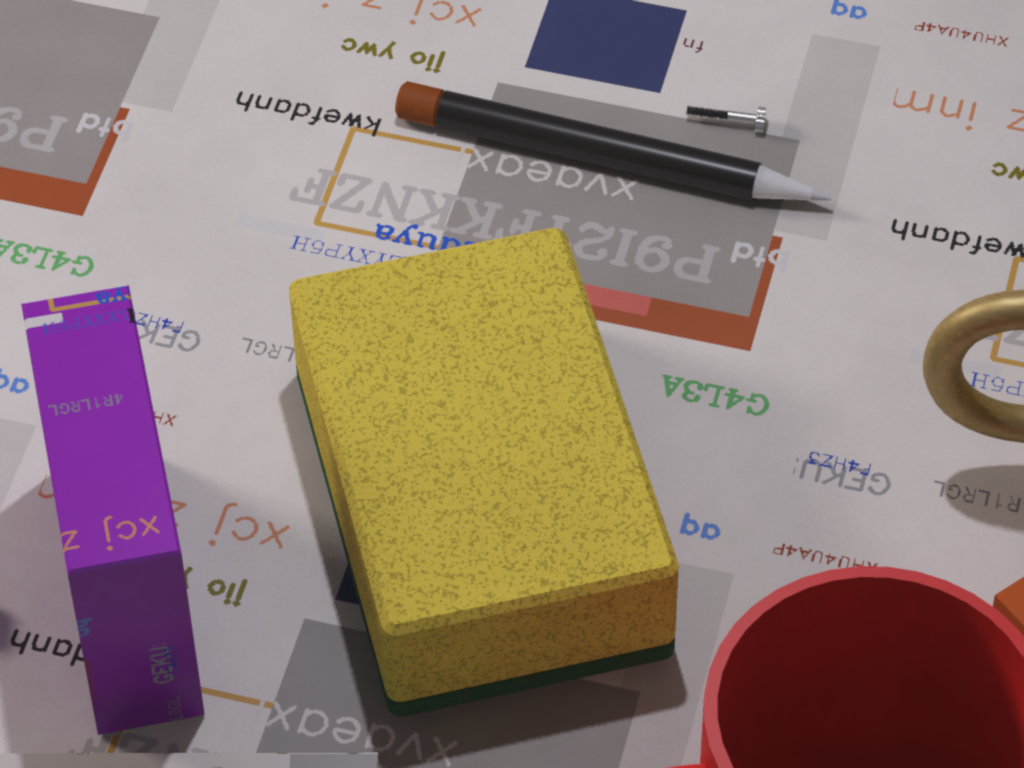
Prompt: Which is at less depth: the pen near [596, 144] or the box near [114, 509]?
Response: the box

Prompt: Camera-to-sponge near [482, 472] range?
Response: approx. 35.4 inches

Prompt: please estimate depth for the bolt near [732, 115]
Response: approx. 40.0 inches

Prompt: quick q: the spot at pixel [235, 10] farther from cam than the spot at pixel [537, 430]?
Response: yes

